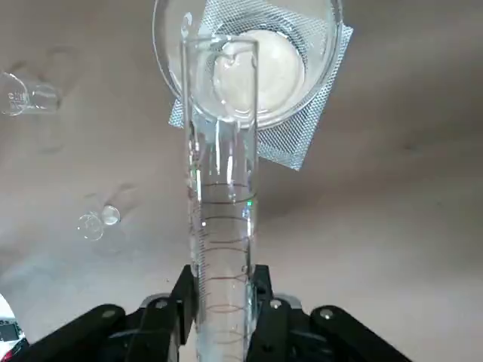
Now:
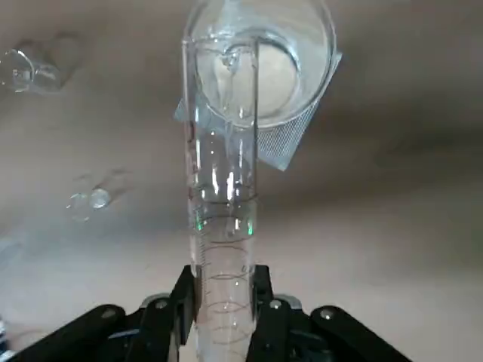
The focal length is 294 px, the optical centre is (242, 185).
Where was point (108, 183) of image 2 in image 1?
[117, 199]
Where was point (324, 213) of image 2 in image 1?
[348, 211]
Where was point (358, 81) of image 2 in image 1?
[371, 61]
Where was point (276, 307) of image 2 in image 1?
on the gripper
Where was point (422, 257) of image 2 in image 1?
[465, 250]
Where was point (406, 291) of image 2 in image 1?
[450, 289]
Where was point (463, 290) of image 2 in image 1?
out of view
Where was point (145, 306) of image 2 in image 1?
on the gripper
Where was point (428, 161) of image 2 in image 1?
[462, 142]
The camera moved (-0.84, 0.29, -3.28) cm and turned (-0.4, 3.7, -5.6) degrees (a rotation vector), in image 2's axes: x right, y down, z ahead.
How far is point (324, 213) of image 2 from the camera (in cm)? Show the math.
Match in image 1: (348, 211)
Lens distortion: small
Corrected for the turn = (348, 211) rotated by (0.4, -3.7, 5.6) degrees = (324, 218)
Parallax in y = 218 - 213 = 5 px, too small to triangulate
Estimated depth ≈ 45.0 cm
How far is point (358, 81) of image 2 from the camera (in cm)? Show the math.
Match in image 1: (371, 61)
Lens distortion: small
Corrected for the turn = (371, 61) rotated by (0.4, -3.7, 5.6) degrees = (360, 74)
Parallax in y = 74 - 81 = -7 px, too small to triangulate
Estimated depth ≈ 40.7 cm
